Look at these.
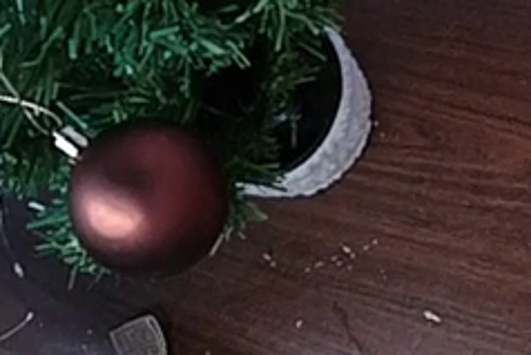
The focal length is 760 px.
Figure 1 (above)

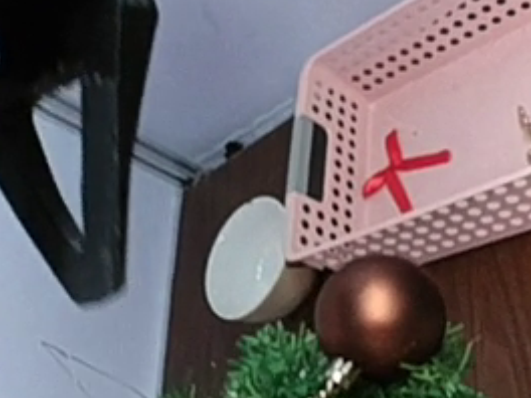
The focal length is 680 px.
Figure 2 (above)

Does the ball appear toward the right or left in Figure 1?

left

